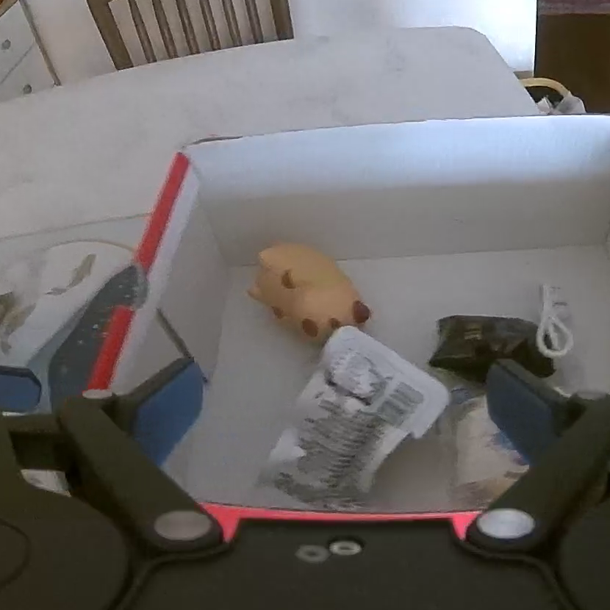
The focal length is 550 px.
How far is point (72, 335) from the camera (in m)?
0.373
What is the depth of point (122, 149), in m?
0.534
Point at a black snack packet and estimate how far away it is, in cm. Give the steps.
Location: (475, 342)
Edges: (436, 347), (538, 351)
Size in the image = sqrt((538 - 436)^2 + (351 - 347)^2) = 102 px
Physical size ≈ 5.5 cm
Depth = focal length * physical size / size in the image = 550 * 5.5 / 102 = 29.7 cm
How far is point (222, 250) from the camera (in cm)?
38.0
